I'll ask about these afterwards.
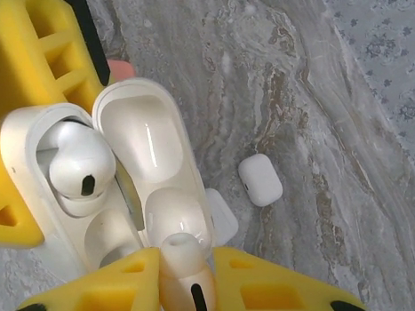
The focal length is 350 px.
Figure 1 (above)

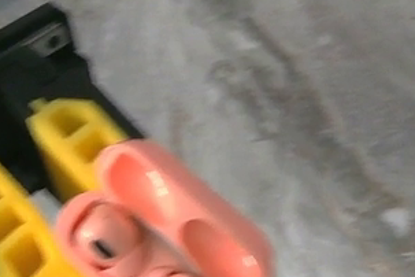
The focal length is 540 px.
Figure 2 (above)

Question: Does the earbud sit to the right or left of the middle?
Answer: left

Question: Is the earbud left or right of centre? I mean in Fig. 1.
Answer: left

